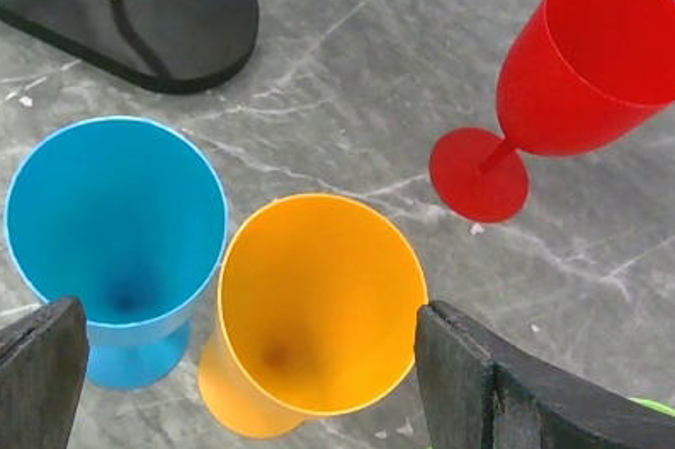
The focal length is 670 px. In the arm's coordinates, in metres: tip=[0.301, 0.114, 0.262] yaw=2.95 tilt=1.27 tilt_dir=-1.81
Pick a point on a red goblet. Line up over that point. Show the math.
Red goblet: at (606, 53)
Spot straight below the gripper: (199, 427)
Error right in the image ≈ 0.209 m
Error up in the image ≈ 0.192 m
Image right, in the arm's axes = (cos(yaw), sin(yaw)) = (cos(2.95), sin(2.95)) = (-0.982, 0.190)
Image up, in the arm's axes = (-sin(yaw), cos(yaw)) = (-0.190, -0.982)
Move = error right × image right + error up × image up = 0.209 × (-0.982, 0.190) + 0.192 × (-0.190, -0.982) = (-0.242, -0.149) m
Target = tip + move = (0.301, 0.114) + (-0.242, -0.149) = (0.059, -0.035) m
Length of the move = √((-0.242)² + (-0.149)²) = 0.284 m
Lined up to begin with (within 0.02 m)? 0.284 ≥ 0.02, so no
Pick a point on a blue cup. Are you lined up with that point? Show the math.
Blue cup: at (114, 220)
Spot straight below the gripper: (199, 427)
Error right in the image ≈ -0.050 m
Error up in the image ≈ 0.084 m
Image right, in the arm's axes = (cos(yaw), sin(yaw)) = (cos(2.95), sin(2.95)) = (-0.982, 0.190)
Image up, in the arm's axes = (-sin(yaw), cos(yaw)) = (-0.190, -0.982)
Move = error right × image right + error up × image up = -0.050 × (-0.982, 0.190) + 0.084 × (-0.190, -0.982) = (0.033, -0.092) m
Target = tip + move = (0.301, 0.114) + (0.033, -0.092) = (0.334, 0.022) m
Length of the move = √(0.033² + (-0.092)²) = 0.098 m
Lined up (within 0.02 m)? 0.098 ≥ 0.02, so no
